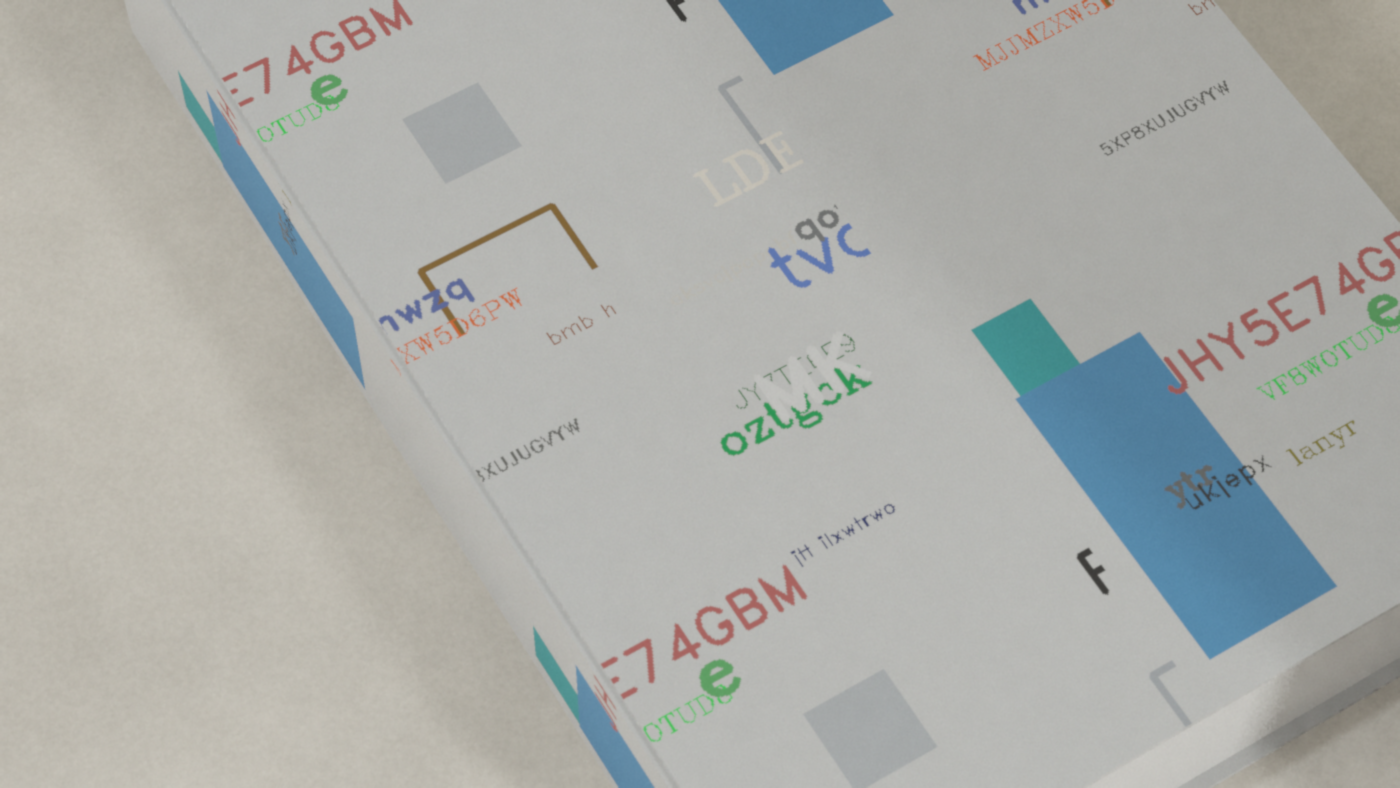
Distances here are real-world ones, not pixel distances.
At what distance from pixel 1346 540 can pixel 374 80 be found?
5.50 inches

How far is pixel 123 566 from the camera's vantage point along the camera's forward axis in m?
0.43

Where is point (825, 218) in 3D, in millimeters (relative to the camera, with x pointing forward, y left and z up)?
(427, -16, 23)

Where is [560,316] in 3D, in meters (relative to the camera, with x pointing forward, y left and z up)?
(0.420, 0.018, 0.010)

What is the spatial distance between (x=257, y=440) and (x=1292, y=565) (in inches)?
5.46

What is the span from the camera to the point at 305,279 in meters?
0.45

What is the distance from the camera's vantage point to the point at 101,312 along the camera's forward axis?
0.45 meters

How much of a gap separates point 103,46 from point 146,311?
45 mm

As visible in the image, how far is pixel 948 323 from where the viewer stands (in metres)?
0.42

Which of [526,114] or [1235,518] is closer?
[1235,518]

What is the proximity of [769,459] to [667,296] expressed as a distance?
27mm

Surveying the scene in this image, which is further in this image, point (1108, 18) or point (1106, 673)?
point (1108, 18)

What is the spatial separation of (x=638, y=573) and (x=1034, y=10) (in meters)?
0.10

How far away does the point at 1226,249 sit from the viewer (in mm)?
425

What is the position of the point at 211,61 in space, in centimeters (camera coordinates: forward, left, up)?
(43.9, 6.5, 4.4)

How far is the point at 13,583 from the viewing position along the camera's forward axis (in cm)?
43.4

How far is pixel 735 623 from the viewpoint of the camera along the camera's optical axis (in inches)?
15.69

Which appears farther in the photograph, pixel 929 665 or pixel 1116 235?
pixel 1116 235

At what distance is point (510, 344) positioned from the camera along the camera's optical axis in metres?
0.42

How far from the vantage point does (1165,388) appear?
1.361 ft

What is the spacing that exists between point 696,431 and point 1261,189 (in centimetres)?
8.2
